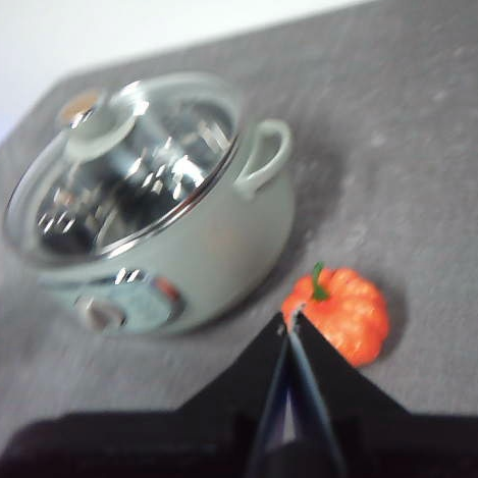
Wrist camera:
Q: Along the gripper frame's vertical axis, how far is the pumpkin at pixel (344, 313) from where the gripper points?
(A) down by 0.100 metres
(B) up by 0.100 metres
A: A
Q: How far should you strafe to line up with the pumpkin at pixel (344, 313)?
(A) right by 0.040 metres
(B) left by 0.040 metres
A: A
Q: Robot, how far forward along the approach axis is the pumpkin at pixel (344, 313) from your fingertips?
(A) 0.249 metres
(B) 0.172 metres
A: B
